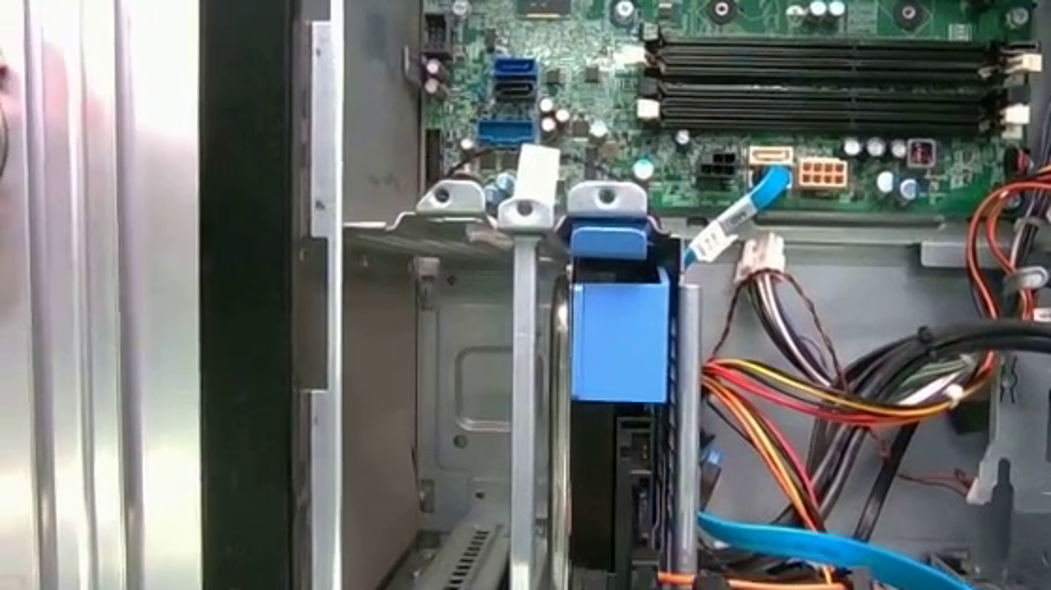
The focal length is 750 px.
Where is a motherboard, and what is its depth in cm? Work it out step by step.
Location: (696, 25)
Edge pixels: (423, 38), (1027, 38)
Apparent span = 1027 - 423 = 604 px
Physical span ≈ 24.5 cm
Distance = focal length · physical span / apparent span = 750 · 24.5 / 604 = 30.4 cm
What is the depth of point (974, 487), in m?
0.27
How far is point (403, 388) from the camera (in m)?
0.30
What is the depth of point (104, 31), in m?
0.32
